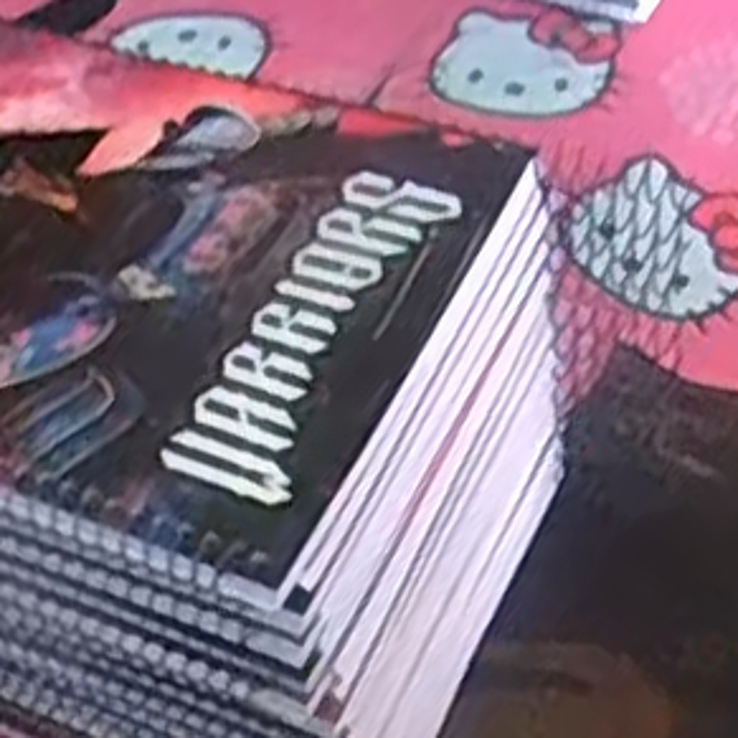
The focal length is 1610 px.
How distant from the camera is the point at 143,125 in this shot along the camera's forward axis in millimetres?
458

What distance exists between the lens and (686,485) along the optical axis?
1.841 feet

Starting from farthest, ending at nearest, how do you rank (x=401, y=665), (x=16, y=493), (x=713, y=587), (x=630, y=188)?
(x=630, y=188) > (x=713, y=587) > (x=401, y=665) > (x=16, y=493)

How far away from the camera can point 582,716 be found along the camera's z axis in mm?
508

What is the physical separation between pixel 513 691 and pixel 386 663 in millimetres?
92

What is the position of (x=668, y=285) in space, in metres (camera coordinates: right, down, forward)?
(0.115, -0.032, 0.622)

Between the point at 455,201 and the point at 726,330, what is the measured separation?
0.214 meters

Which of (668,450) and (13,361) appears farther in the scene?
(668,450)

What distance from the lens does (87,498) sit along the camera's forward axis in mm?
370

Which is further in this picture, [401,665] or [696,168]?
[696,168]

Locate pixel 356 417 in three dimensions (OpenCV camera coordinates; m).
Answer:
(-0.003, 0.011, 0.384)

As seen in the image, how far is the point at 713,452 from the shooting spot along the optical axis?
56.9cm

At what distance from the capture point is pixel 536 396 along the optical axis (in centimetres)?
50.5

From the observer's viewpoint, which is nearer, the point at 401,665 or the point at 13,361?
the point at 13,361

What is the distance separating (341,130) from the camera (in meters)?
0.449

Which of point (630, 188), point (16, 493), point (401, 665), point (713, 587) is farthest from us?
point (630, 188)

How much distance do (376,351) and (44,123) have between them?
0.135m

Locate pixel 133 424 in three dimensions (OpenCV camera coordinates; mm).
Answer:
(-56, 13, 386)

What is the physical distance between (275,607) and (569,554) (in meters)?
0.205

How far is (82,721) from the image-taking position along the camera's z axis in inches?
18.48

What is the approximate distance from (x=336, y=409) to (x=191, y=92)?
12.8 centimetres

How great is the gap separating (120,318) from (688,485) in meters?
0.236

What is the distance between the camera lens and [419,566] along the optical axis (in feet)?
1.478
